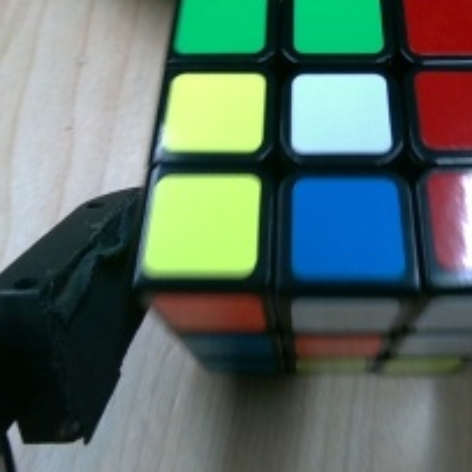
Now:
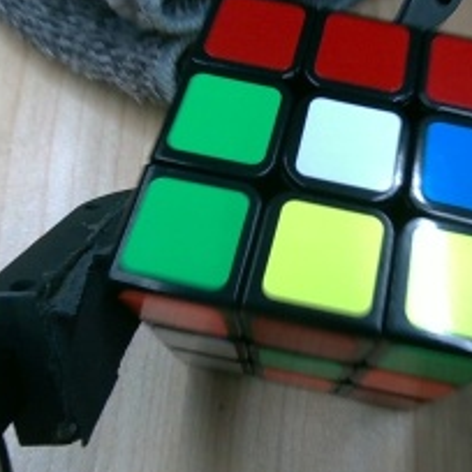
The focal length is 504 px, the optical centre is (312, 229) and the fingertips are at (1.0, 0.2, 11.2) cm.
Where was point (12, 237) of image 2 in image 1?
[115, 184]
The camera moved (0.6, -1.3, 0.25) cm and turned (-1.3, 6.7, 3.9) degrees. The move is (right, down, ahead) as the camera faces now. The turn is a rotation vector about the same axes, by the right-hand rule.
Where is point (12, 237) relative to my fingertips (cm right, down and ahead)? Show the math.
In image 1: (115, 184)
Lens distortion: small
With the camera's turn undone = (115, 184) rotated by (1.3, -6.7, -3.9) degrees = (40, 186)
Disparity in y = 186 - 237 = -51 px
Pixels from centre = 186 - 229 = -43 px
Depth = (focal length * move down - pixels from centre * move ahead) / disparity = (504 * (-1.3) - (-43) * 0.25) / (-51) = (-655.2 - (-10.75)) / (-51) = -644.45 / (-51) = 12.6 cm
Right of the camera = (x - centre x) * depth / focal length = (12 - 312) * 12.6 / 504 = -7.5 cm
Down from the camera = (y - centre y) * depth / focal length = (237 - 229) * 12.6 / 504 = 0.2 cm
Offset = (right, down, depth) - fingertips = (-7.5, 0.2, 12.6) - (1.0, 0.2, 11.2) = (-8.5, 0.0, 1.4) cm
Is that point where the fingertips would close? no
